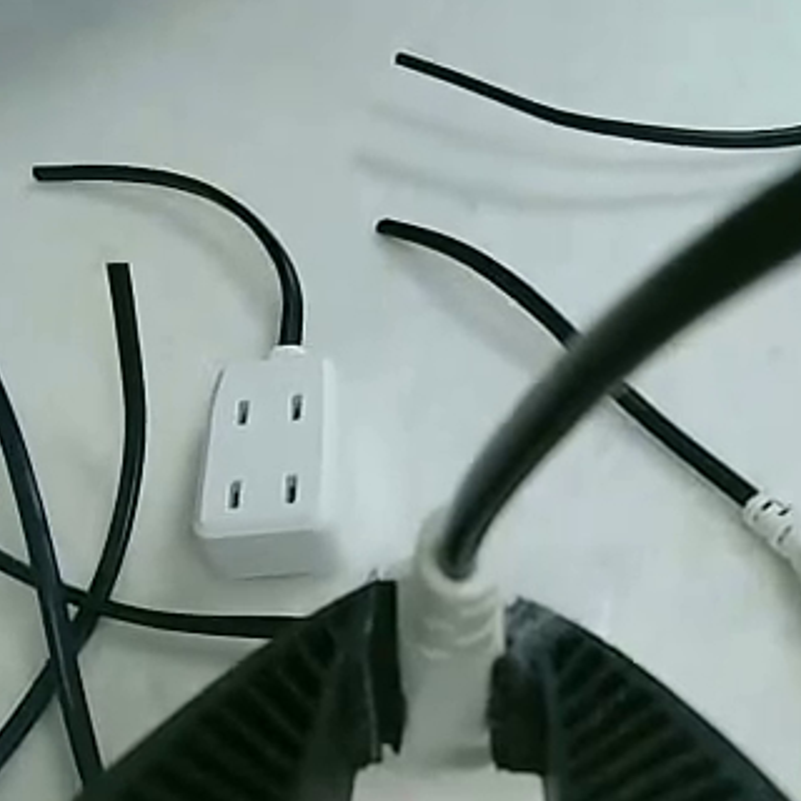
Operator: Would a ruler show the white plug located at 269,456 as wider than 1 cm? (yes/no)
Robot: yes
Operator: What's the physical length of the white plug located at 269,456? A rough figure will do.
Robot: around 5 cm
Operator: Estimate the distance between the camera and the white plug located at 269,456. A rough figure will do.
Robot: around 24 cm
